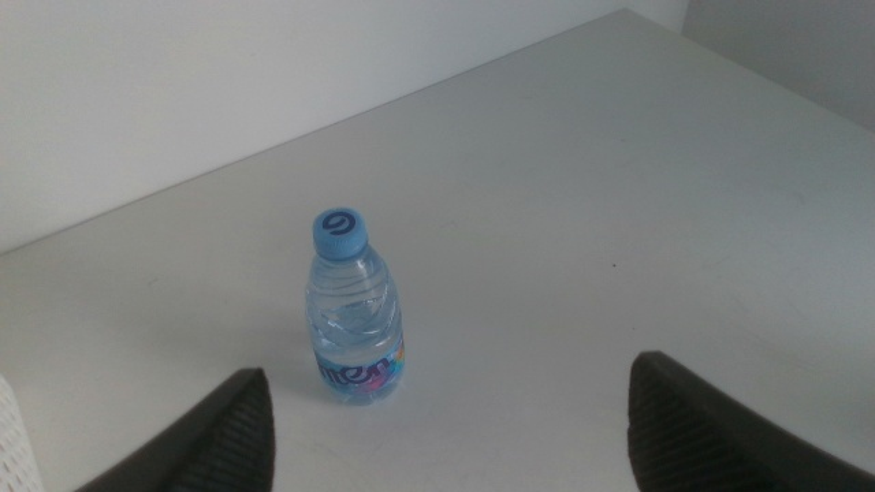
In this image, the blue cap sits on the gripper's left.
